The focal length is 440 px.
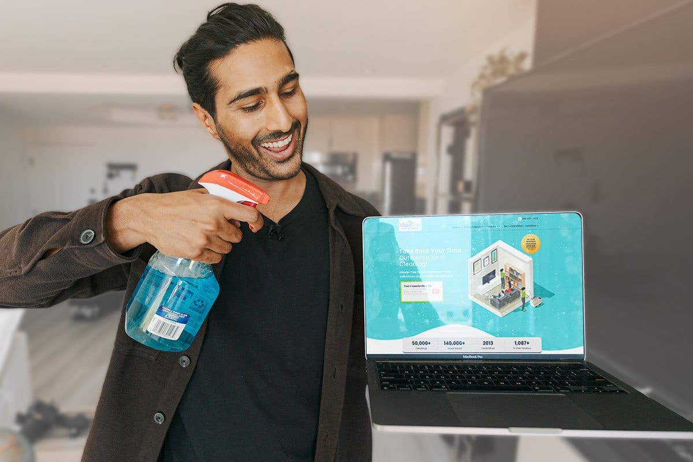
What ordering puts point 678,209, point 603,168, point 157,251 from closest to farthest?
point 157,251
point 678,209
point 603,168

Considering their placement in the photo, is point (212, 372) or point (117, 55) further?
point (117, 55)

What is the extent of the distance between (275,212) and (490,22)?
1.72m

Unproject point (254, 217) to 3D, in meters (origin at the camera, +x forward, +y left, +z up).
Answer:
(0.60, 0.12, 0.02)

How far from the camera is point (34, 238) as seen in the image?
658mm

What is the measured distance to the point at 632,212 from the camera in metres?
1.21

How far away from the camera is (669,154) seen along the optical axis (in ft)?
3.49

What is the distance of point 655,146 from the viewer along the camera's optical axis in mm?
1111

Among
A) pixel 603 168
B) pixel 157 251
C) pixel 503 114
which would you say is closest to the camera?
pixel 157 251

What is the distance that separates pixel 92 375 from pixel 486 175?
2.24 meters

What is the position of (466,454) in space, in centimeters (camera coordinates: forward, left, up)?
(205, -56, -103)

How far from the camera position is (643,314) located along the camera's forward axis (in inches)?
46.9

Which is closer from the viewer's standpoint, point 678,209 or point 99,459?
point 99,459

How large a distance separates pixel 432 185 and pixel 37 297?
211 cm

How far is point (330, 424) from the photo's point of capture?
0.79 meters

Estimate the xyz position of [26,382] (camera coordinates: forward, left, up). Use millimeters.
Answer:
(2189, 1581, -745)

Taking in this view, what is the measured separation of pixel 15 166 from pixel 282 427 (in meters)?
2.18

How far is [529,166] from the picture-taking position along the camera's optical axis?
1872 millimetres

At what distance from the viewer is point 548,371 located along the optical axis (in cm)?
76

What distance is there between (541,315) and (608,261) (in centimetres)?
73

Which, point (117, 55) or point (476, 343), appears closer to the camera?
point (476, 343)

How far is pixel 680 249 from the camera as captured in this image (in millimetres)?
1049

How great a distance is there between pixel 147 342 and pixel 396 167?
77.1 inches
